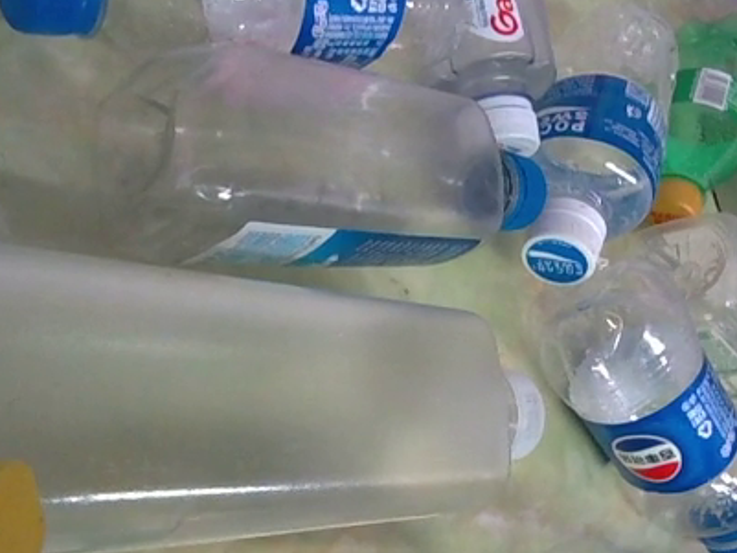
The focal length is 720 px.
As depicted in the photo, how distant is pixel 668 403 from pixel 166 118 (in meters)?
0.209

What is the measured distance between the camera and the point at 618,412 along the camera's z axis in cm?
27.6

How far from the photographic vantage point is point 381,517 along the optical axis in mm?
182

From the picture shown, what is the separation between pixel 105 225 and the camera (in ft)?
0.660

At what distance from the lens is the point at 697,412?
0.277 meters

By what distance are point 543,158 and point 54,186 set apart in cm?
18.4

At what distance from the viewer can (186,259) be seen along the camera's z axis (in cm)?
19.3

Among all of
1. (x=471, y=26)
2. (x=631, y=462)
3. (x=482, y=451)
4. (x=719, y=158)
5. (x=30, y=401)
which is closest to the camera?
(x=30, y=401)

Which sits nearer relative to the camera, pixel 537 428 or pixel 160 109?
pixel 160 109

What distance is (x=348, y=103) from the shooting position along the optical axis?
7.91 inches

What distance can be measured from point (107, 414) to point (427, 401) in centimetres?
8.3

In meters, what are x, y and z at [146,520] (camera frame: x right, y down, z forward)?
(-0.042, 0.046, 0.141)

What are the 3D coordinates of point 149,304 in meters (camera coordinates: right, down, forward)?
(-0.044, 0.005, 0.146)

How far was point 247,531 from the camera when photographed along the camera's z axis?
0.159m

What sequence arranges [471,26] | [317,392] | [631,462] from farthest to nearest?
[631,462]
[471,26]
[317,392]

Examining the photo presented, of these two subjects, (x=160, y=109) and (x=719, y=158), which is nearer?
(x=160, y=109)

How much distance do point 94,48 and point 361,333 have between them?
0.120m

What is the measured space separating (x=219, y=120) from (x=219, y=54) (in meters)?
0.020

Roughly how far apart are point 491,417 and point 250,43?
0.121 meters

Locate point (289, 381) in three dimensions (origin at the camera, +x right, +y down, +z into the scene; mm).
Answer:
(-18, 23, 164)

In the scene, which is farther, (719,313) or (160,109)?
(719,313)

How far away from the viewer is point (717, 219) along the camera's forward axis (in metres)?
0.340

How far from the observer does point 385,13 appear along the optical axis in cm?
22.6
